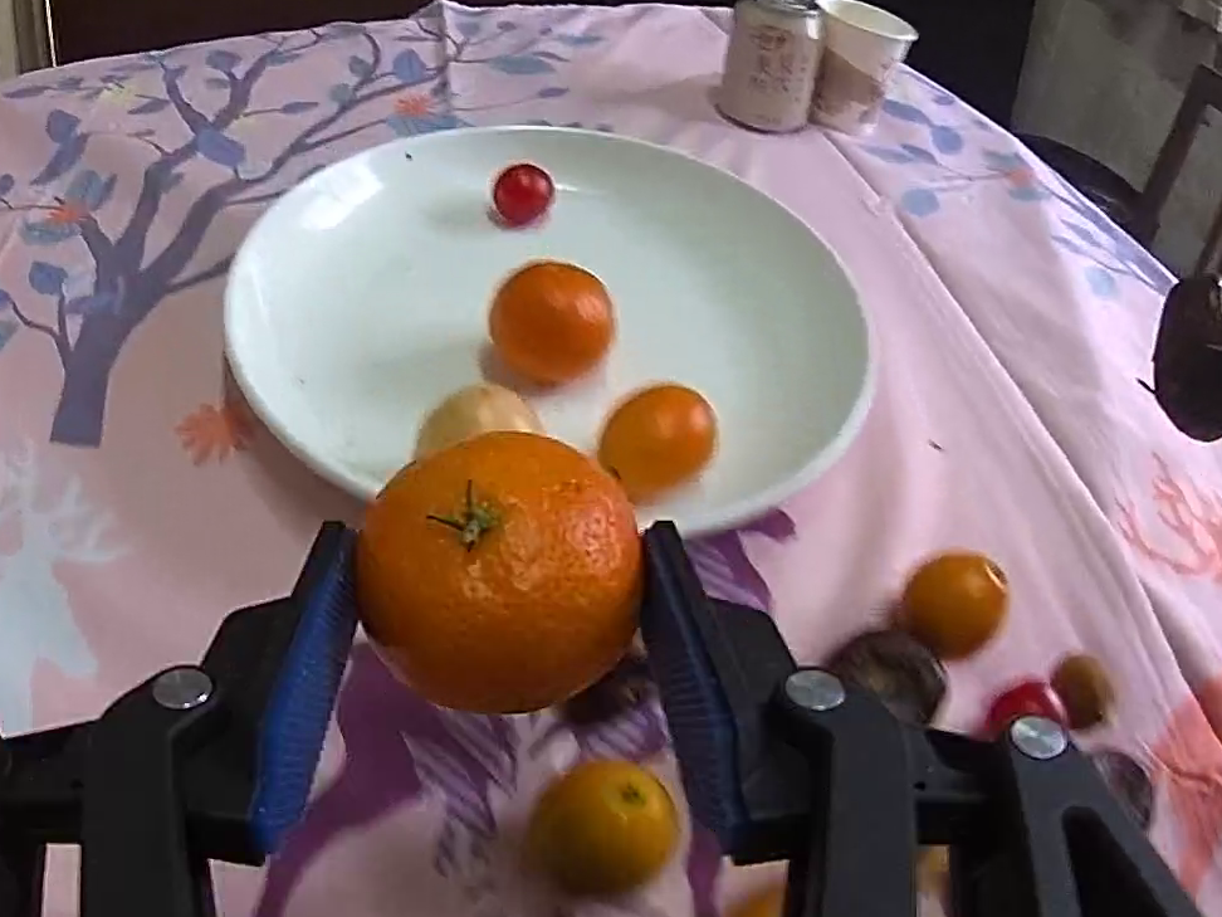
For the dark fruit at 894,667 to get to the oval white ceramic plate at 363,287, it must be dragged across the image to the left.
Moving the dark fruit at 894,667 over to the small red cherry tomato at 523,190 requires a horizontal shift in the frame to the left.
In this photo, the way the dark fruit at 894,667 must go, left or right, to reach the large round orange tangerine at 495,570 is left.
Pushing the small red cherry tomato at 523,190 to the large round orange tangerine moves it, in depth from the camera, closer
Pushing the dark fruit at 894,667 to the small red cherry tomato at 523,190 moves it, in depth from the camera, farther
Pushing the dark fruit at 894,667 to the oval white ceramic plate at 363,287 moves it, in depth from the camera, farther
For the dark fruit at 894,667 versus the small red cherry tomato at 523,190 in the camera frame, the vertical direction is down.
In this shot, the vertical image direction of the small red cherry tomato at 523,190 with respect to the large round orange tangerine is up.
